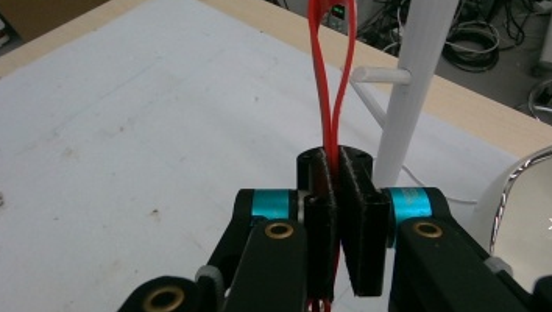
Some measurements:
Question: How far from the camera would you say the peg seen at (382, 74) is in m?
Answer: 0.152 m

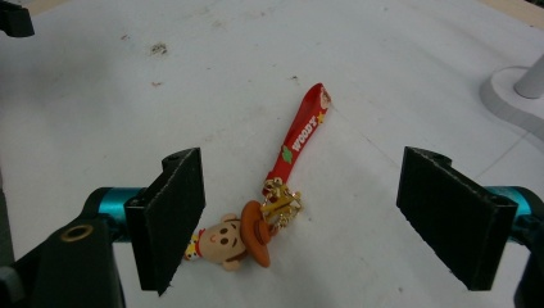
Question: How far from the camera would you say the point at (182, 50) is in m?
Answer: 0.301 m

